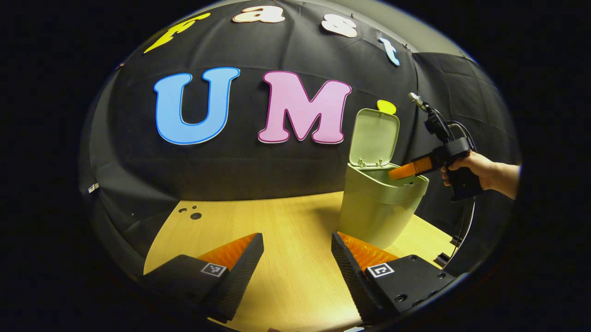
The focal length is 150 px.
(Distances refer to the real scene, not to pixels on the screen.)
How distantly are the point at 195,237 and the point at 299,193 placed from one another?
0.485 meters

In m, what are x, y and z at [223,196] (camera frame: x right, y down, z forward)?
(-0.313, 0.136, 0.577)

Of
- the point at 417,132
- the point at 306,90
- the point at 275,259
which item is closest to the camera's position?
the point at 275,259

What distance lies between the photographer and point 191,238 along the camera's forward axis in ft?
1.191

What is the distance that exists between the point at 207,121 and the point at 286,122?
0.880 feet

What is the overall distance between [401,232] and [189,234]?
0.720 metres

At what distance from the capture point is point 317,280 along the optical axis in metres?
0.276

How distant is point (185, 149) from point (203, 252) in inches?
15.77

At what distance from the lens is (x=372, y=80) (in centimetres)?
48.2

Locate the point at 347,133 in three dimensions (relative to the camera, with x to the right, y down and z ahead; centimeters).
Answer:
(20.8, -16.3, 55.3)

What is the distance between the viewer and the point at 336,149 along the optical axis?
57.8 centimetres

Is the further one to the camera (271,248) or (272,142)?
(272,142)

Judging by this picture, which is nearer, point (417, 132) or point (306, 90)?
point (306, 90)

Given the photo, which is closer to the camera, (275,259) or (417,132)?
(275,259)

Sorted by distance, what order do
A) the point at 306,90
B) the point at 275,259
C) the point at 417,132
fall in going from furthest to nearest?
1. the point at 417,132
2. the point at 306,90
3. the point at 275,259

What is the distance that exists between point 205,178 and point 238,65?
489 millimetres

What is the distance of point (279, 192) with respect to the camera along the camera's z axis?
2.071 ft

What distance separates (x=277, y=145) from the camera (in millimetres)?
515

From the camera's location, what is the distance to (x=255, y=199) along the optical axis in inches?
26.15

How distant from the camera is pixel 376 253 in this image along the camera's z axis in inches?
3.39

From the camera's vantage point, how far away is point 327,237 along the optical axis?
1.465 ft

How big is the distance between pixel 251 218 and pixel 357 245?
0.504m

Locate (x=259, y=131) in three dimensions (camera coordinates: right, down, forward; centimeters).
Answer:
(-12.3, -14.1, 47.0)
